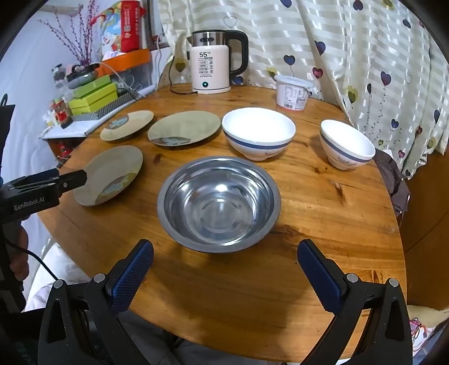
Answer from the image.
In the image, to move the steel bowl at column 219, row 203 to the wide white bowl at column 258, row 132, is the direction down or up?
Answer:
Up.
If the fingers spread to 2 inches, is the steel bowl at column 219, row 203 narrow enough for them? True or false?
Answer:
False.
